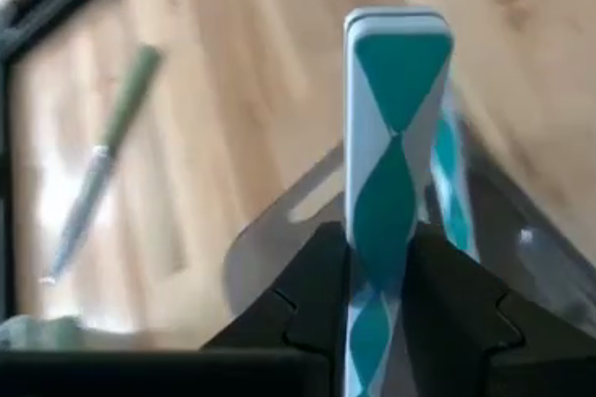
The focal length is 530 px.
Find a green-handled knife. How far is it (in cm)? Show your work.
Location: (135, 88)
Edges: (50, 284), (151, 47)
Span in pixels = sqrt((151 - 50)^2 + (284 - 47)^2) = 258 px
Real span: about 22.0 cm
Distance from the camera = focal length * real span / span in pixels = 530 * 22.0 / 258 = 45.2 cm
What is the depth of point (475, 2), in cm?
32.4
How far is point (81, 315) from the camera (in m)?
0.410
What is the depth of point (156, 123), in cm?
43.6
